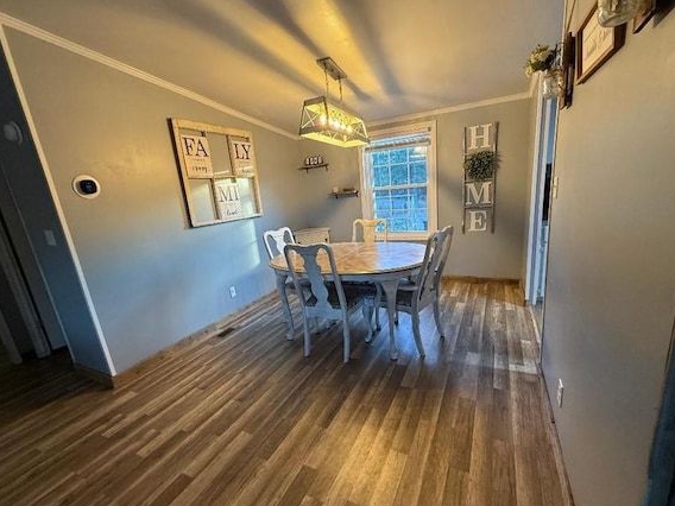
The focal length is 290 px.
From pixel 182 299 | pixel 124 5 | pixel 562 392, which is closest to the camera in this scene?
pixel 562 392

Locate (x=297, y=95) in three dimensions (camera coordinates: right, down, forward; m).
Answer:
(-0.41, -1.64, 3.18)

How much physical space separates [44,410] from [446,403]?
8.84 feet

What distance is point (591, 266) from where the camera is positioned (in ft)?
3.21

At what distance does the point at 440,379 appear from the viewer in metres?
1.95

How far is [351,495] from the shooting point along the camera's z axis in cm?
125

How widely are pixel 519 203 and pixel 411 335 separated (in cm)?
214

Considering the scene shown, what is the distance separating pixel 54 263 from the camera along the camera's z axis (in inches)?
86.5

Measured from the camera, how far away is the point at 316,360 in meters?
2.32

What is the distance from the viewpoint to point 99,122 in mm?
2247

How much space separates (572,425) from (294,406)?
1.44 meters

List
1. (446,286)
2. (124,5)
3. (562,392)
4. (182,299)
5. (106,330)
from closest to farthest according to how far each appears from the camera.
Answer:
1. (562,392)
2. (124,5)
3. (106,330)
4. (182,299)
5. (446,286)

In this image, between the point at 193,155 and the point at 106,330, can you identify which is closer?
the point at 106,330

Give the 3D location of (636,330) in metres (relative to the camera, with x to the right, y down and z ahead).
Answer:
(0.69, 0.18, 0.65)

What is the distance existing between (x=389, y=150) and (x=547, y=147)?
194cm

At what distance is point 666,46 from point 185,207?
10.2 feet

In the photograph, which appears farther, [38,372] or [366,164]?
[366,164]

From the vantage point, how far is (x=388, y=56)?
7.70ft

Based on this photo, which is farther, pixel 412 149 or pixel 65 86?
pixel 412 149

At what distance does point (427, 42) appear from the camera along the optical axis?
2.16 meters

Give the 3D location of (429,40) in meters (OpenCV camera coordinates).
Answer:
(0.66, -1.50, 2.14)

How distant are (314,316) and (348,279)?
0.47 metres

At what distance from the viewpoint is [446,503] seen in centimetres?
118
